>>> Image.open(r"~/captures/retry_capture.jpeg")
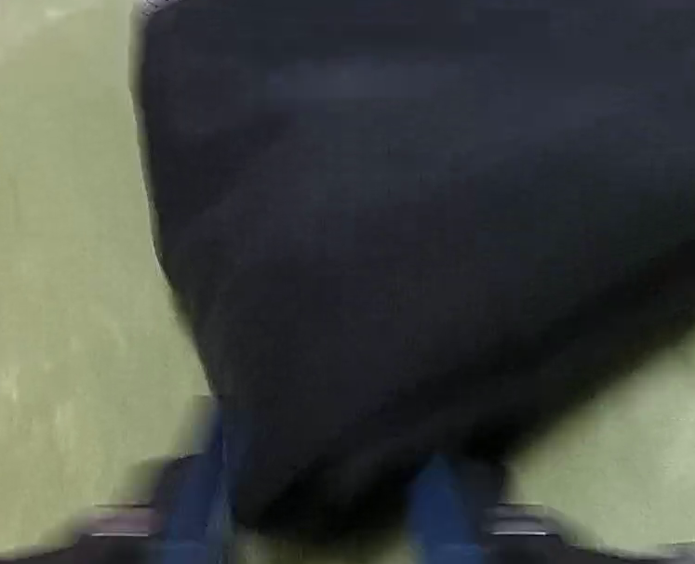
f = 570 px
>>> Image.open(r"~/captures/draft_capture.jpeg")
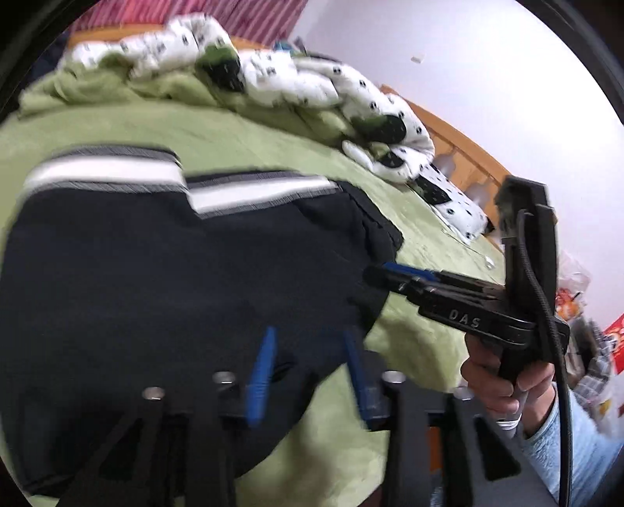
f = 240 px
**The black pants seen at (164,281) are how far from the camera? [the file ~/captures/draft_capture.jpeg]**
~146mm

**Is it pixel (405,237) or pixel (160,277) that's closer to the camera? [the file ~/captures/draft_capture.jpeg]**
pixel (160,277)

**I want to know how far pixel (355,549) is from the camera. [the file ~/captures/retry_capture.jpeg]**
~123mm

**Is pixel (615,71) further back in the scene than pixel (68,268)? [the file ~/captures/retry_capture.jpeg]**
nope

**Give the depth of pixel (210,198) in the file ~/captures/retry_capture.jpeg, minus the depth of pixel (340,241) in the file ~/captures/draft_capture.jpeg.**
-131mm

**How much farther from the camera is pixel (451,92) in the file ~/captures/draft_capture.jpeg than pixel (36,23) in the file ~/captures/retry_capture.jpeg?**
458mm

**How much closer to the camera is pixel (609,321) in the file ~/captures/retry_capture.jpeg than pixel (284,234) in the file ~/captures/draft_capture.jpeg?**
128mm

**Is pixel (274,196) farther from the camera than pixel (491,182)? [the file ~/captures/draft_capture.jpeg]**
nope

